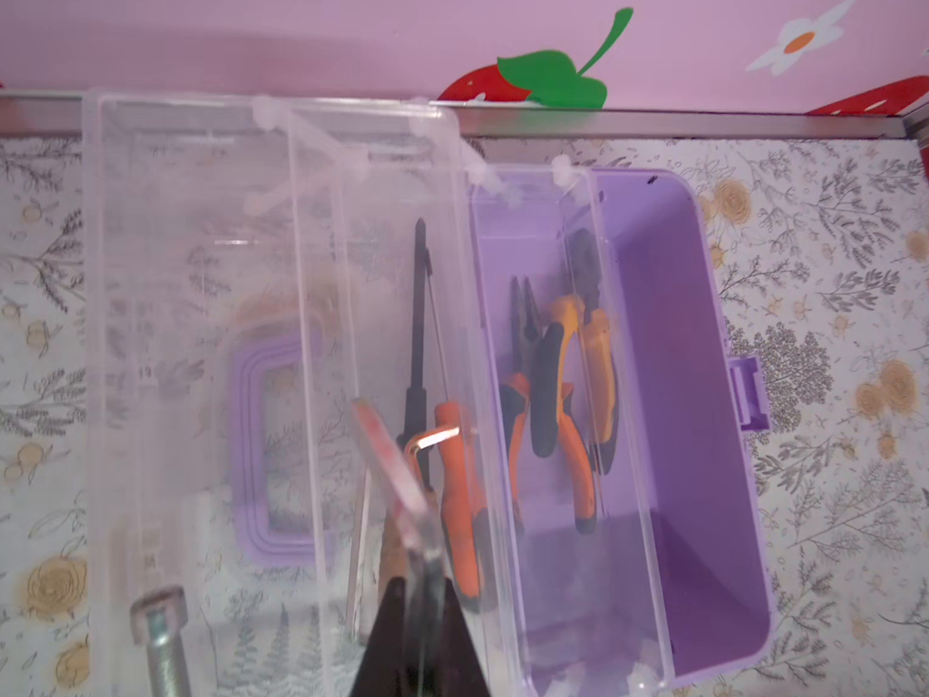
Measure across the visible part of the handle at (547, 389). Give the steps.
Actual size ≈ 10.6 cm
Edge pixels: (535, 453), (566, 295)
Size in the image = √((566 − 535)² + (453 − 295)²) = 161 px
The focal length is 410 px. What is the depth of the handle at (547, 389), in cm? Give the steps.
Distance = focal length × actual size ÷ size in the image = 410 × 10.6 ÷ 161 = 27.0 cm
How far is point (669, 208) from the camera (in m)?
0.267
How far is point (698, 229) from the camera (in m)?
0.252
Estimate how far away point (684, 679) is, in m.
0.211
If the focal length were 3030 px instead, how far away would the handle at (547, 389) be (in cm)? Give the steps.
Distance = focal length × actual size ÷ size in the image = 3030 × 10.6 ÷ 161 = 199.5 cm
